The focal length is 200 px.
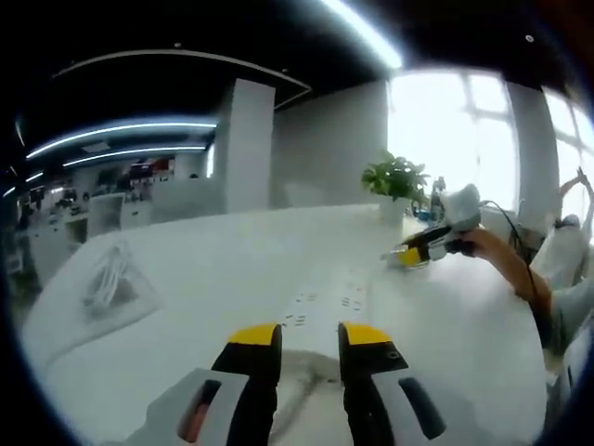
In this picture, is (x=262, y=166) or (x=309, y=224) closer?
(x=309, y=224)

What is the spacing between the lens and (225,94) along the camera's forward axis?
213.1 cm

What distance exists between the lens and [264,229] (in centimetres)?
54.7

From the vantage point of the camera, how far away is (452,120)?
4.422ft

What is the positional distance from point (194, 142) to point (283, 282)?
13.846 ft

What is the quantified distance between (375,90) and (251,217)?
239.2 cm

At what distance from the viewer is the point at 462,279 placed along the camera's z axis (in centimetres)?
29.7

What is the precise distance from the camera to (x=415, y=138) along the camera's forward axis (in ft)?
5.70

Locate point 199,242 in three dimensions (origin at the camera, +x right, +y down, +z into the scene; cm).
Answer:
(-24.8, 1.9, 41.2)

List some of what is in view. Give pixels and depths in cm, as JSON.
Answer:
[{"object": "white power strip", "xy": [327, 308], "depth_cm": 18.1}, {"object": "white desk", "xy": [204, 279], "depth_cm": 27.1}, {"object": "potted plant", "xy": [397, 181], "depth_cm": 75.5}]

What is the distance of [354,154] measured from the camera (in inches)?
91.17

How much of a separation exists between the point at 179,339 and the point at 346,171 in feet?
8.40

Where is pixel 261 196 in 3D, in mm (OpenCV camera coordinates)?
(-616, -532, 2674)

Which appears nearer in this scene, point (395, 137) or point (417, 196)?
point (417, 196)

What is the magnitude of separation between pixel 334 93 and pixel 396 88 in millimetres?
956

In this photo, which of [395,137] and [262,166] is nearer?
[395,137]

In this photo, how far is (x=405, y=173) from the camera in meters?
0.74

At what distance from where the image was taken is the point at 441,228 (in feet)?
1.01
